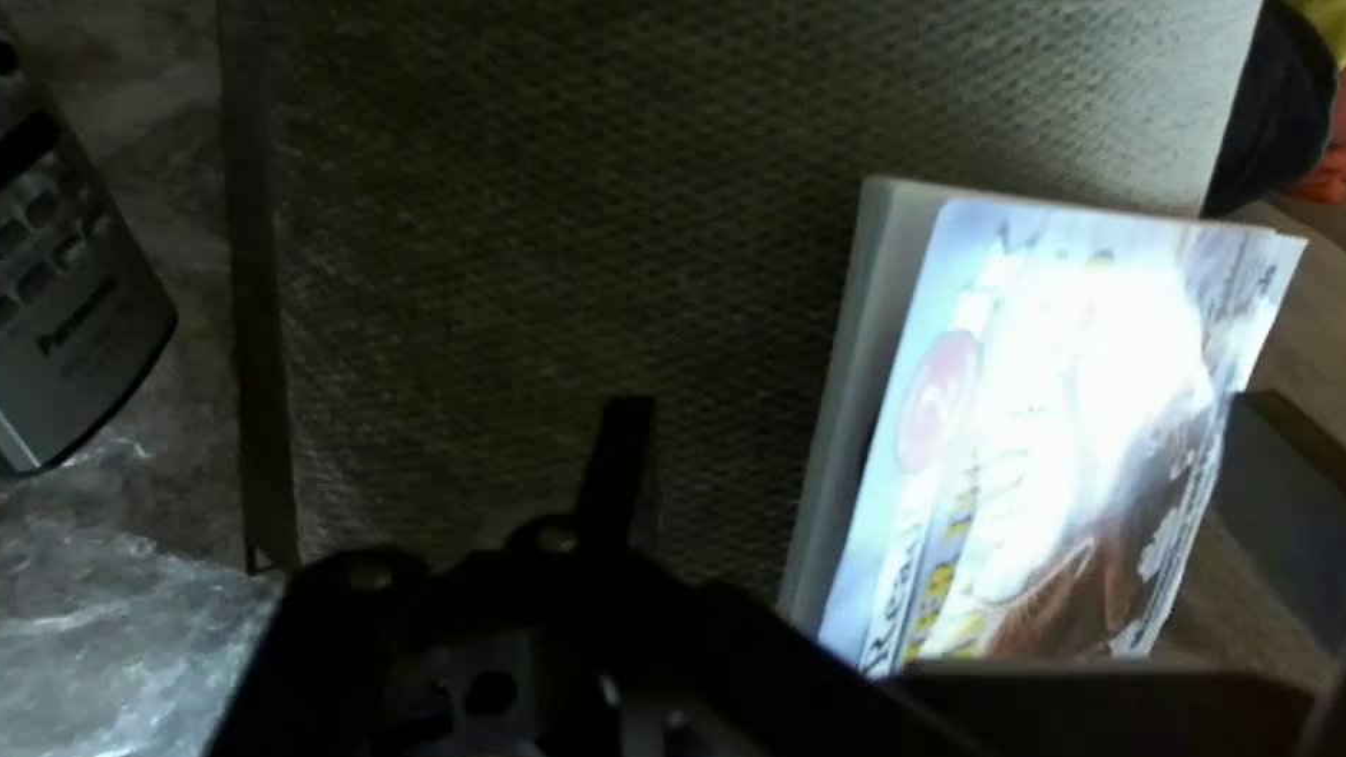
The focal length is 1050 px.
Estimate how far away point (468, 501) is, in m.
0.201
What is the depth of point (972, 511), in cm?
19.9
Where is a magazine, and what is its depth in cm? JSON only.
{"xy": [1044, 427], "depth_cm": 20.8}
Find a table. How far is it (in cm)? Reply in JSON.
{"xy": [125, 612], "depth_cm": 23.1}
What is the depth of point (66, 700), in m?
0.226
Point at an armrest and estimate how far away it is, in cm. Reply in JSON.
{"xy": [687, 56], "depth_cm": 16.0}
